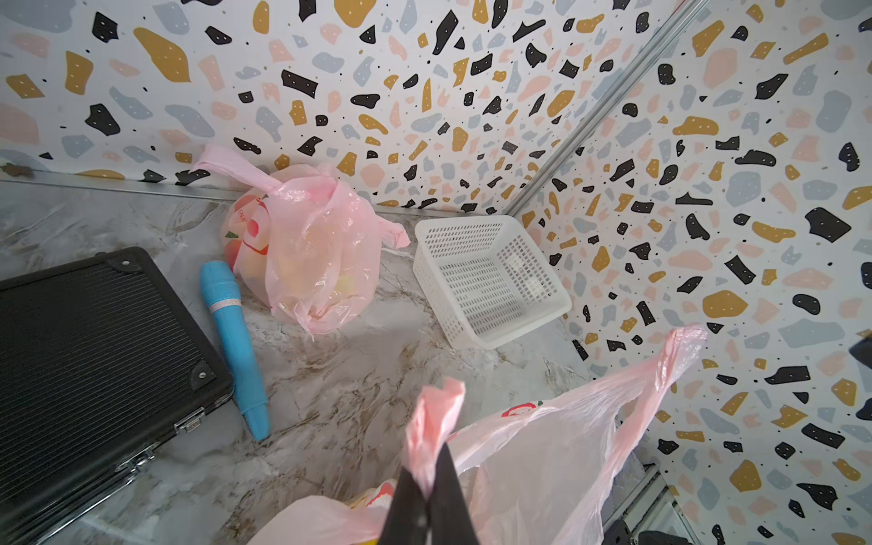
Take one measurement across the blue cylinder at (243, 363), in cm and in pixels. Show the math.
Real size ≈ 23.5 cm
Opposite edges: (210, 261), (267, 437)
Size in pixels = √((267 - 210)² + (437 - 261)²) = 185 px
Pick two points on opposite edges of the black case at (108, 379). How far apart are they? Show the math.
Real size ≈ 22.4 cm
Opposite edges: (76, 261), (135, 477)
Size in pixels = √((135 - 76)² + (477 - 261)²) = 224 px
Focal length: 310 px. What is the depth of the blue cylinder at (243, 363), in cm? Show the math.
Distance from the camera = focal length × real size / size in pixels = 310 × 23.5 / 185 = 39.4 cm
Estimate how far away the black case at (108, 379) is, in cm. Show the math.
Distance from the camera = focal length × real size / size in pixels = 310 × 22.4 / 224 = 31.0 cm
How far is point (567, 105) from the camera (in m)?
0.73
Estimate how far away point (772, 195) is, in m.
0.56
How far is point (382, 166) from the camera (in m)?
0.66
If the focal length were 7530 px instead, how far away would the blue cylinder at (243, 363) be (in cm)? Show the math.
Distance from the camera = focal length × real size / size in pixels = 7530 × 23.5 / 185 = 956.5 cm
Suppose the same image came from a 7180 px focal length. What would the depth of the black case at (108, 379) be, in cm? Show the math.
Distance from the camera = focal length × real size / size in pixels = 7180 × 22.4 / 224 = 718.0 cm
